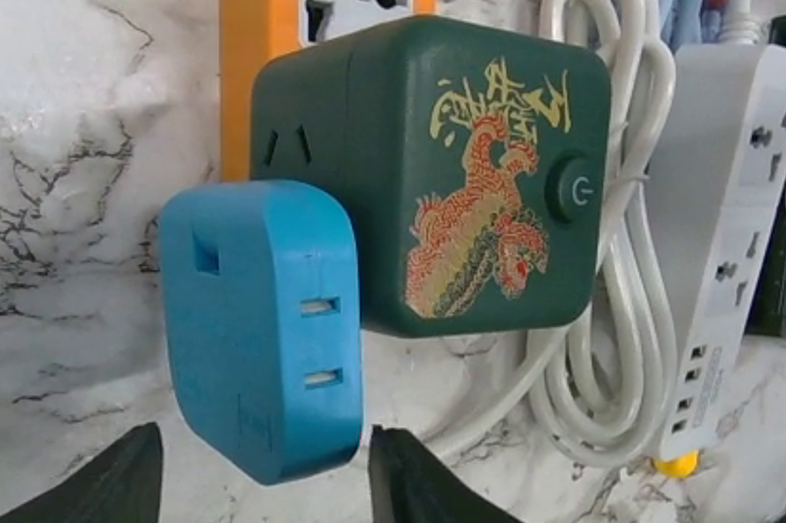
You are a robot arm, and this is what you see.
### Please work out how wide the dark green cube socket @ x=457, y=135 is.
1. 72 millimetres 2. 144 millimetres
1. 72 millimetres

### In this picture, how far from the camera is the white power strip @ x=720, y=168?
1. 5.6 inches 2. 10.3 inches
2. 10.3 inches

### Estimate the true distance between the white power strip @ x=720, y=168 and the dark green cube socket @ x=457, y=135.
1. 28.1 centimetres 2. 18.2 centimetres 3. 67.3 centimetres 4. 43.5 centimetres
2. 18.2 centimetres

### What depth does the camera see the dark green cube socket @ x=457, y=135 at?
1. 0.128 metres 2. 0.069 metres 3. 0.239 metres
1. 0.128 metres

